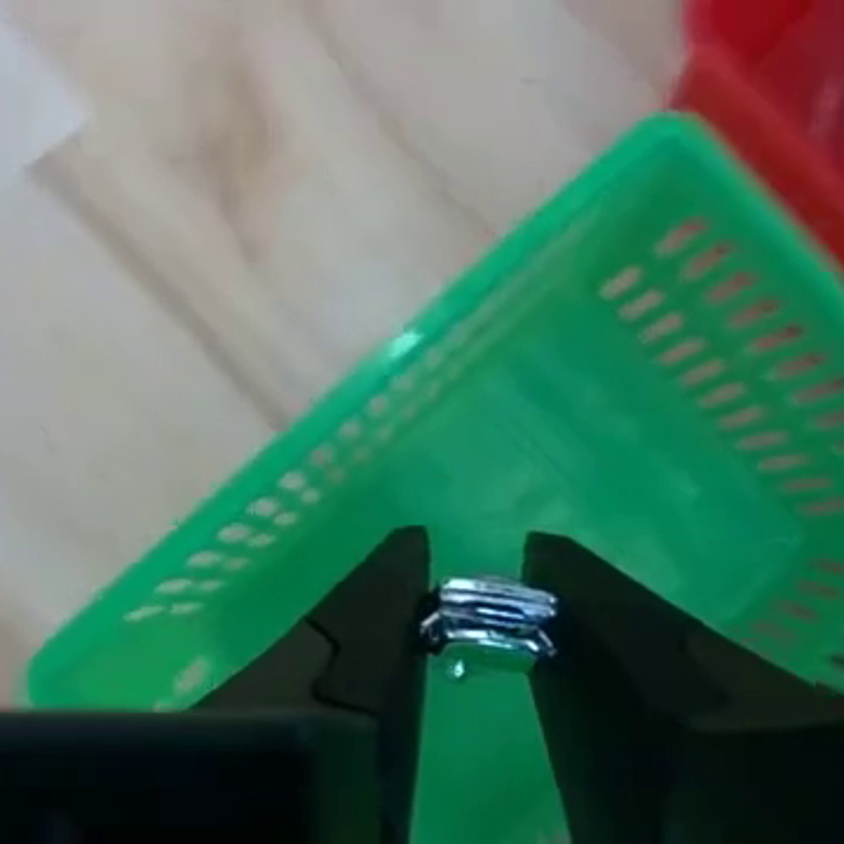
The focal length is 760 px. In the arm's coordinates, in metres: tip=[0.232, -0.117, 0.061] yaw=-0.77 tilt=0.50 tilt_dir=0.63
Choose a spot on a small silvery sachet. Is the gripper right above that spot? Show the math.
Small silvery sachet: pixel (488, 615)
Spot straight below the gripper: (476, 553)
Error right in the picture ≈ -0.003 m
Error up in the picture ≈ -0.006 m
Picture right, in the arm's axes = (cos(yaw), sin(yaw)) = (cos(-0.77), sin(-0.77)) = (0.718, -0.696)
Picture up, in the arm's axes = (-sin(yaw), cos(yaw)) = (0.696, 0.718)
Move = error right × picture right + error up × picture up = -0.003 × (0.718, -0.696) + (-0.006) × (0.696, 0.718) = (-0.006, -0.002) m
Target = tip + move = (0.232, -0.117) + (-0.006, -0.002) = (0.226, -0.119) m
Length of the move = √((-0.006)² + (-0.002)²) = 0.006 m
Lined up (within 0.02 m)? 0.006 < 0.02, so yes
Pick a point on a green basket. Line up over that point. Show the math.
Green basket: pixel (662, 446)
Spot straight below the gripper: (476, 553)
Error right in the picture ≈ 0.060 m
Error up in the picture ≈ 0.024 m
Picture right, in the arm's axes = (cos(yaw), sin(yaw)) = (cos(-0.77), sin(-0.77)) = (0.718, -0.696)
Picture up, in the arm's axes = (-sin(yaw), cos(yaw)) = (0.696, 0.718)
Move = error right × picture right + error up × picture up = 0.060 × (0.718, -0.696) + 0.024 × (0.696, 0.718) = (0.060, -0.025) m
Target = tip + move = (0.232, -0.117) + (0.060, -0.025) = (0.292, -0.142) m
Length of the move = √(0.060² + (-0.025)²) = 0.065 m
Lined up before moving (within 0.02 m)? 0.065 ≥ 0.02, so no
